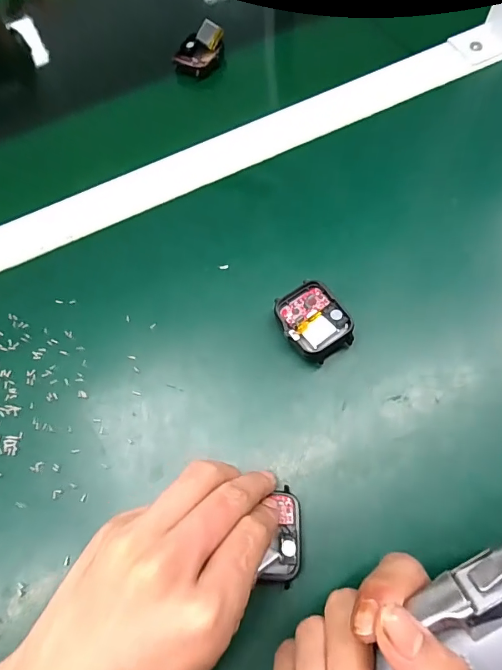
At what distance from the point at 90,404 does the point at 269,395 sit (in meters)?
0.112

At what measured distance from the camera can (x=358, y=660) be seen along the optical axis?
6.23 inches

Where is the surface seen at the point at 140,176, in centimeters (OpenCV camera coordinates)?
(-8.7, -12.4, 33.5)

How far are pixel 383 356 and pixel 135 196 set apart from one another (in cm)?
21.7

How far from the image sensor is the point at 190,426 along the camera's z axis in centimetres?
26.0

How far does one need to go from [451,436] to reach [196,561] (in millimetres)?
168

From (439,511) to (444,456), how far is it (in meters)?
0.031

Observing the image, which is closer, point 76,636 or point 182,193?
point 76,636

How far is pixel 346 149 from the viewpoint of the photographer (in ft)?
1.108

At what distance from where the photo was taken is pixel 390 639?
146mm

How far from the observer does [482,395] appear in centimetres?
25.9

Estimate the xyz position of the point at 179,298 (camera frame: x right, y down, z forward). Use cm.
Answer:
(-4.9, -2.5, 29.4)

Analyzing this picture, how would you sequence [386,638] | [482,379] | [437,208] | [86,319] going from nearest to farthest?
[386,638], [482,379], [86,319], [437,208]

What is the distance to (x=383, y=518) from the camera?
0.239m

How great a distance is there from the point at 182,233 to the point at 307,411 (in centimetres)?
15.8

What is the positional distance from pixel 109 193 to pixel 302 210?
0.490ft

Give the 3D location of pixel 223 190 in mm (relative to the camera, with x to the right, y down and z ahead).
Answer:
(-21, -111, 330)

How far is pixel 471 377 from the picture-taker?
263 millimetres

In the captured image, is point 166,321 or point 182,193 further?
point 182,193

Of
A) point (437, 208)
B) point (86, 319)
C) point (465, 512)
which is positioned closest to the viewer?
point (465, 512)

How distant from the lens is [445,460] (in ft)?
0.812

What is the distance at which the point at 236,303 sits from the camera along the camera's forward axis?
0.291 m

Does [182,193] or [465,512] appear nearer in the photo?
[465,512]
